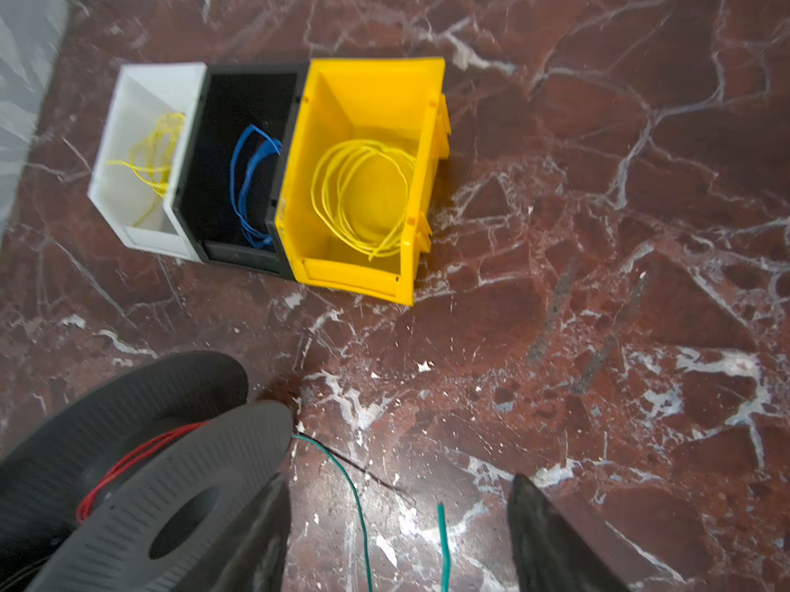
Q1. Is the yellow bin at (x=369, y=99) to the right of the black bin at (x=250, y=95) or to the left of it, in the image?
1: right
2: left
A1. 1

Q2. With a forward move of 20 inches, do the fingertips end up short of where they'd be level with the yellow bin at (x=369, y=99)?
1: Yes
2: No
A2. 2

